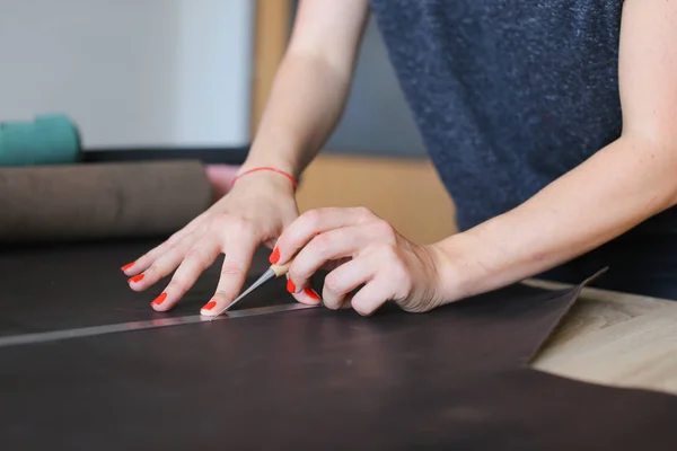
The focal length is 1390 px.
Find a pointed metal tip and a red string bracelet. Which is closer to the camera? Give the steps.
Pointed metal tip: pixel (247, 291), depth ≈ 112.6 cm
Red string bracelet: pixel (270, 169), depth ≈ 128.4 cm
Comparison: 112.6 < 128.4
Answer: pointed metal tip
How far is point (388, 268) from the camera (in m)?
1.086
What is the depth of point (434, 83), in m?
1.425
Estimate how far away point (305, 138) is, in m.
1.371
